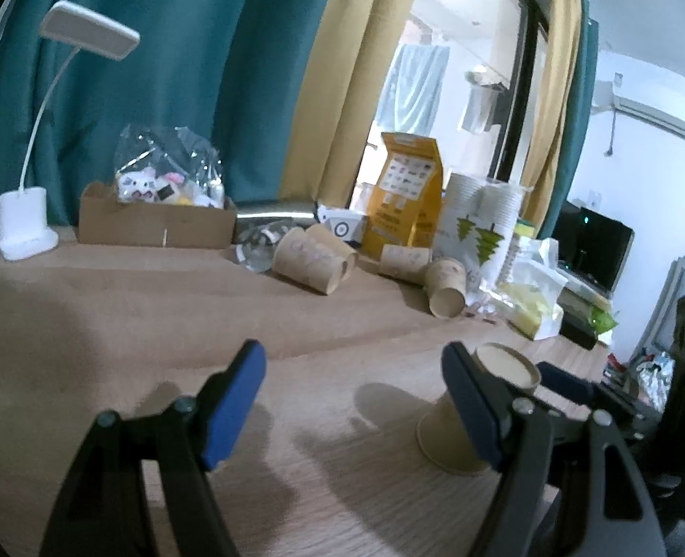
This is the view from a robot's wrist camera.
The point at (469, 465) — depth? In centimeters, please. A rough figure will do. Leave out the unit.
16

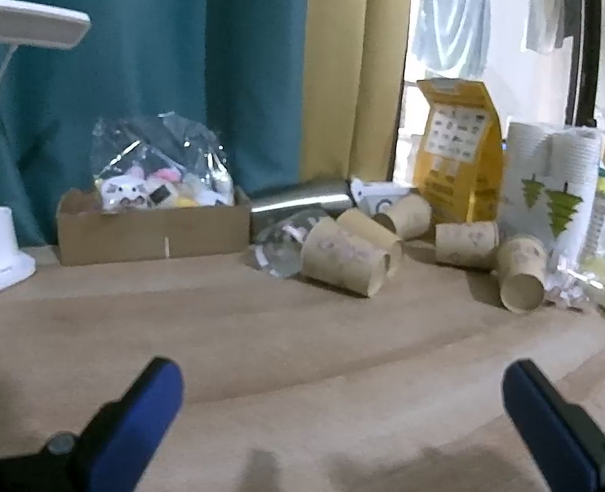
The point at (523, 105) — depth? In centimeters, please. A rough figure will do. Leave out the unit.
148

